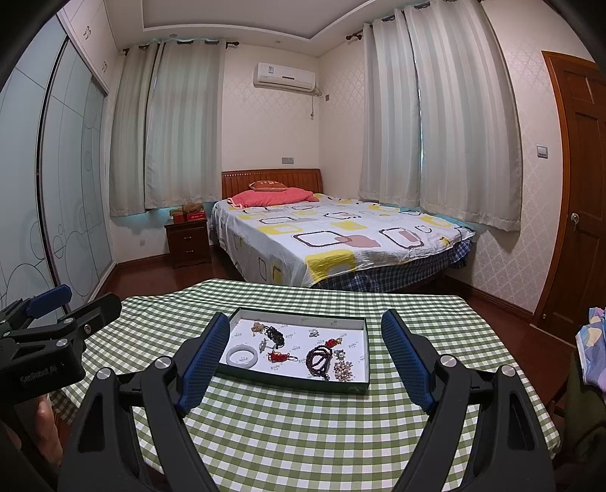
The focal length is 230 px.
**Taking depth into account, what's the distance between point (291,406) and point (153,253)? No need to be exact. Tell me briefly.**
Straight line: 2.7 m.

**Assess if point (291,406) is at a larger distance from the camera than point (192,74). (yes/no)**
no

**Camera distance of point (260,346)? No need to be exact. Answer in a sentence.**
It's 0.5 m away.

**How much distance separates the camera from point (153,253)? No need to be exact. Answer in a sentence.**
It's about 2.3 m away.

**Which is nearer in depth, point (348,93) or point (419,371)? Answer in a sentence.**
Point (419,371) is closer to the camera.

**What's the camera's distance to point (175,263)? No need to be exact. Tell me briefly.**
Somewhere near 2.2 m.

